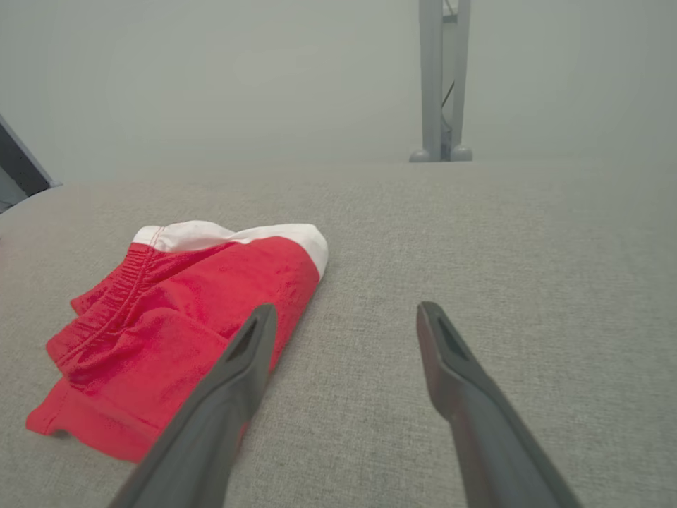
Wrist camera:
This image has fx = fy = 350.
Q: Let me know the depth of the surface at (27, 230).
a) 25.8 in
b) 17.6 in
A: b
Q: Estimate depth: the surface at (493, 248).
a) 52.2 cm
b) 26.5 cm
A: b
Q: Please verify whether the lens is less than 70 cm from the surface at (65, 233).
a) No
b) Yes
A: b
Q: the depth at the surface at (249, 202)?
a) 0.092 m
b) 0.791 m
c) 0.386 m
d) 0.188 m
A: c
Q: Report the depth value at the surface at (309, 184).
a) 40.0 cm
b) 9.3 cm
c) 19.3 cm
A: a
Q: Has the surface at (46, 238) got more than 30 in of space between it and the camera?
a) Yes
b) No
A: b
